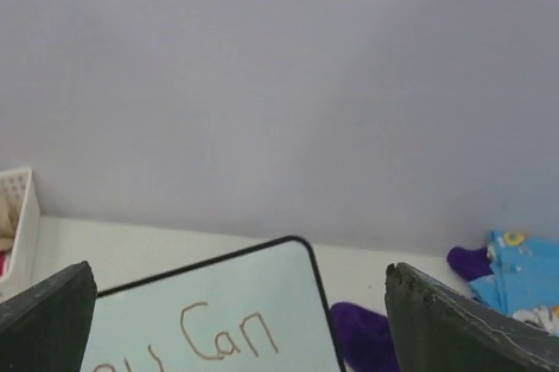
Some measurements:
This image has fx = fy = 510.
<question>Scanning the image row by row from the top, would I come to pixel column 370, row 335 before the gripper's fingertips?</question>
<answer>No.</answer>
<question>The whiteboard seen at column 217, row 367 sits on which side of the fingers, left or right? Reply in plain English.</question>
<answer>Horizontally, the whiteboard seen at column 217, row 367 is offset from the gripper to the left.</answer>
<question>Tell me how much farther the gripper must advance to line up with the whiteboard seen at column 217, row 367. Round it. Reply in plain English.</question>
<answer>The approach depth from the fingertips to the whiteboard seen at column 217, row 367 is about 0.10 metres.</answer>
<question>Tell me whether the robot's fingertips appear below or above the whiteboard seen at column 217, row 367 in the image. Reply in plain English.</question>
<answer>The robot's fingertips appear above the whiteboard seen at column 217, row 367 in the image.</answer>
